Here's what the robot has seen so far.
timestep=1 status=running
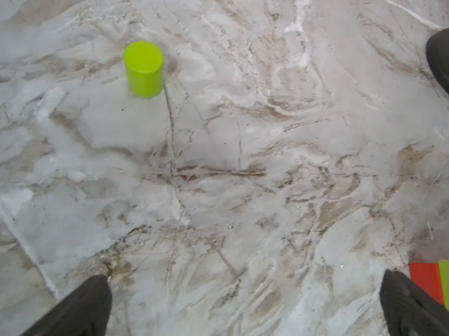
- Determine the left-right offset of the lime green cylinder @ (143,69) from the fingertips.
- Left: 7.9 cm
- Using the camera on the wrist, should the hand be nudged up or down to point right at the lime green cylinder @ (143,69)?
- Up
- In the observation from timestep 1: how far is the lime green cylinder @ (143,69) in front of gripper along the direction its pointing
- Approx. 15.2 cm
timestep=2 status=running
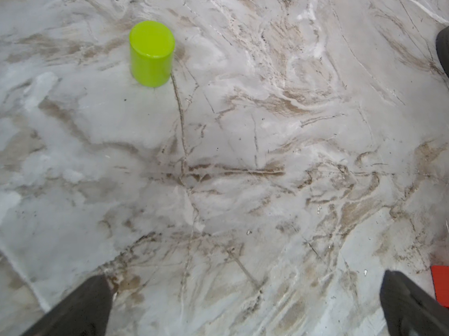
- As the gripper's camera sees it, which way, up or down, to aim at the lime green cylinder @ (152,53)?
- Up
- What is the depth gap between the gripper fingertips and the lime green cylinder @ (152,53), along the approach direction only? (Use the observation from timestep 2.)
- Approx. 12.8 cm
